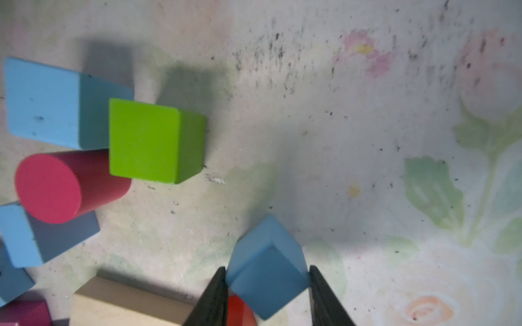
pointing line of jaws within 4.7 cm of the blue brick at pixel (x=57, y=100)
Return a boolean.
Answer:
false
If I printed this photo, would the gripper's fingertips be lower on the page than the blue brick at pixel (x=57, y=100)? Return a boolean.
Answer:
true
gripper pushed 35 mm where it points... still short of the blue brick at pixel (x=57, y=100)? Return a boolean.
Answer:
false
